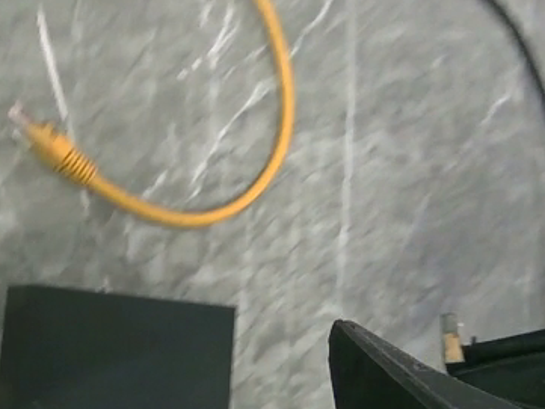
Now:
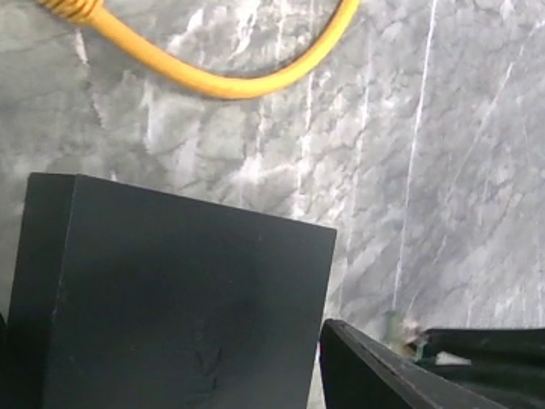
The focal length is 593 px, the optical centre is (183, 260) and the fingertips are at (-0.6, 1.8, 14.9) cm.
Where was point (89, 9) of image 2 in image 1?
[88, 177]
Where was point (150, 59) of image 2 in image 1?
[127, 205]
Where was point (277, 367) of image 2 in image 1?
out of view
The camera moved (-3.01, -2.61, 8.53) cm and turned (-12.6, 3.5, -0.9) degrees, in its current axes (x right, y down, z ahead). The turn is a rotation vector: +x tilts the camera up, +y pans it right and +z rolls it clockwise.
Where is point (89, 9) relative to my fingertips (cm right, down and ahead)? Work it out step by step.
Same point in image 1: (88, 177)
Lens distortion: small
Corrected for the turn = (88, 177) rotated by (12.6, -3.5, 0.9) degrees = (46, 34)
Shift in x = 46 - 89 = -43 px
Pixels from centre = 46 - 183 = -137 px
Depth = (focal length * move right - pixels from centre * move ahead) / shift = (593 * (-3.01) - (-137) * 8.53) / (-43) = (-1784.93 - (-1168.61)) / (-43) = -616.32 / (-43) = 14.3 cm
Right of the camera = (x - centre x) * depth / focal length = (89 - 183) * 14.3 / 593 = -2.3 cm
Down from the camera = (y - centre y) * depth / focal length = (9 - 260) * 14.3 / 593 = -6.1 cm
From the fingertips = (right, down, depth) - fingertips = (-2.3, -6.1, 14.3) - (-0.6, 1.8, 14.9) = (-1.7, -7.9, -0.6) cm
Would the fingertips close on that exact spot? no
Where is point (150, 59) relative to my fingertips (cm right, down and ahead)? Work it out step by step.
Same point in image 1: (127, 205)
Lens distortion: small
Corrected for the turn = (127, 205) rotated by (12.6, -3.5, 0.9) degrees = (89, 66)
Shift in x = 89 - 150 = -61 px
Pixels from centre = 89 - 183 = -94 px
Depth = (focal length * move right - pixels from centre * move ahead) / shift = (593 * (-3.01) - (-94) * 8.53) / (-61) = (-1784.93 - (-801.82)) / (-61) = -983.11 / (-61) = 16.1 cm
Right of the camera = (x - centre x) * depth / focal length = (150 - 183) * 16.1 / 593 = -0.9 cm
Down from the camera = (y - centre y) * depth / focal length = (59 - 260) * 16.1 / 593 = -5.5 cm
From the fingertips = (right, down, depth) - fingertips = (-0.9, -5.5, 16.1) - (-0.6, 1.8, 14.9) = (-0.3, -7.3, 1.2) cm
Would the fingertips close on that exact spot? no
